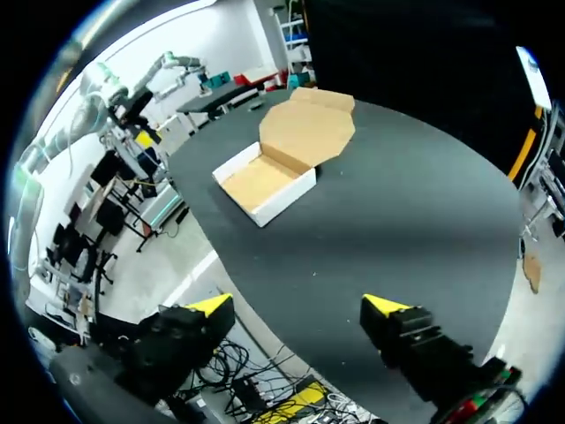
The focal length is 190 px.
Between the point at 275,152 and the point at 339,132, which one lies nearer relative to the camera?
the point at 339,132

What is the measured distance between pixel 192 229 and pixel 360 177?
1524mm

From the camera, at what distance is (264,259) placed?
0.984ft

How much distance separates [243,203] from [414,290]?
1.155 feet

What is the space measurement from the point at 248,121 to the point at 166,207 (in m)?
1.365

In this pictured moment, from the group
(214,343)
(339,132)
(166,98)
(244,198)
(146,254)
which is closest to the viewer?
(214,343)

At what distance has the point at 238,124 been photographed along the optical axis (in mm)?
628

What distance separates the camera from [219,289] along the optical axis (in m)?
1.091

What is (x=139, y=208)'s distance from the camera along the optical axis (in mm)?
1379

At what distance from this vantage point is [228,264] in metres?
0.310

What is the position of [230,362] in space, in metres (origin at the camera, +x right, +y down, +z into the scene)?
(-0.340, 0.722, 0.742)

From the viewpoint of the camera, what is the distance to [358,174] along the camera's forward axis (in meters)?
0.354

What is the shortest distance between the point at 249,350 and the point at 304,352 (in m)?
0.783

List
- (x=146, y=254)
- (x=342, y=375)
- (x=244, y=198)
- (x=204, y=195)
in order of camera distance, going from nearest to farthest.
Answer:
(x=342, y=375) < (x=244, y=198) < (x=204, y=195) < (x=146, y=254)

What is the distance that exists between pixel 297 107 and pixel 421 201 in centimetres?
34.3

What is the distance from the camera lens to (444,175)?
307mm

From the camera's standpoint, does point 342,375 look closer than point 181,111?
Yes

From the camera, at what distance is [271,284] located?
274mm

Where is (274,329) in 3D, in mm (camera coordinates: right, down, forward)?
(-29, 149, 236)

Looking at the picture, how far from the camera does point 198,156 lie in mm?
566

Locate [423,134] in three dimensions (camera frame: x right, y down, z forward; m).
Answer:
(0.374, -0.267, 0.394)

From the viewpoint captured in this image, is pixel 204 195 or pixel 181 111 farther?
pixel 181 111

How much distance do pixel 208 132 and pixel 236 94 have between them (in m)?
0.821
